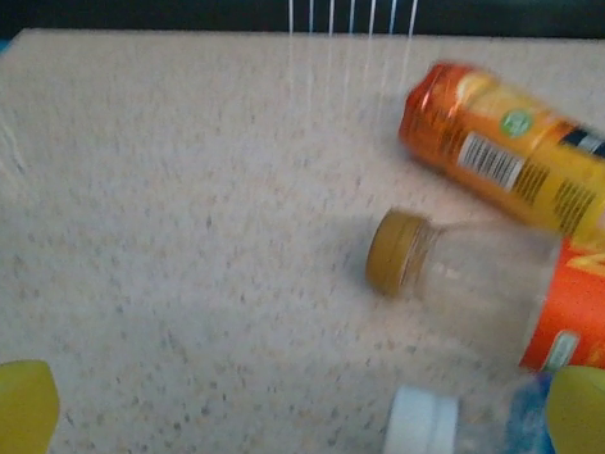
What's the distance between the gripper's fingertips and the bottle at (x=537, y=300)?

About 13 cm.

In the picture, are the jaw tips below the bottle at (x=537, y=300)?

Yes.

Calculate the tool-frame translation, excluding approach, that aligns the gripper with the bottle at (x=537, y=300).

Right by 9 cm and down by 4 cm.

